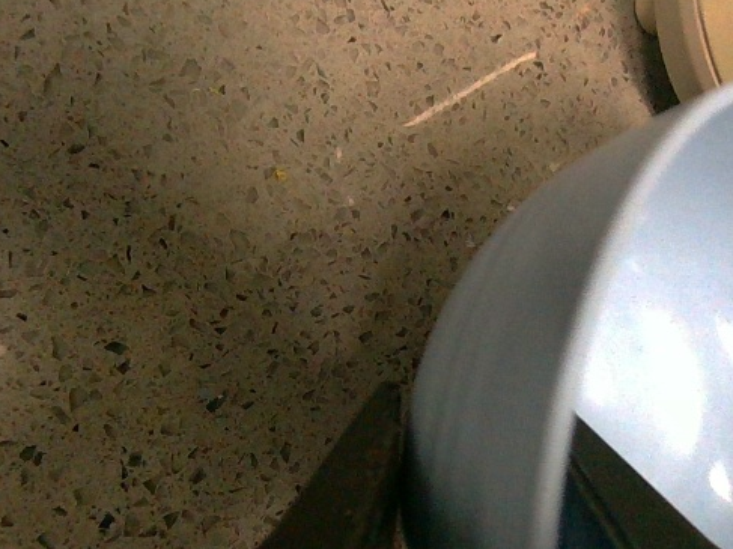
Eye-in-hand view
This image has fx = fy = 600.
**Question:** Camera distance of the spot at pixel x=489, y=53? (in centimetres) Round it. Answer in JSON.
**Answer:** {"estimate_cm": 14}

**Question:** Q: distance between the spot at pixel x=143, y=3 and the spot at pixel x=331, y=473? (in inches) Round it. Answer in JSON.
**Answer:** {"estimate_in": 3}

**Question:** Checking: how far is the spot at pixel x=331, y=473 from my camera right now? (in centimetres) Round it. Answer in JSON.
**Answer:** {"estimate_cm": 7}

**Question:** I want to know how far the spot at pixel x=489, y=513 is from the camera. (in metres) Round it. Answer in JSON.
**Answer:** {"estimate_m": 0.07}

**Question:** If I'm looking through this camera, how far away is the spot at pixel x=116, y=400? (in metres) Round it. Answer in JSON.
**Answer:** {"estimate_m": 0.10}

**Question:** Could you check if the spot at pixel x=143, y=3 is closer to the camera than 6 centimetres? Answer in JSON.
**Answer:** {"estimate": false}

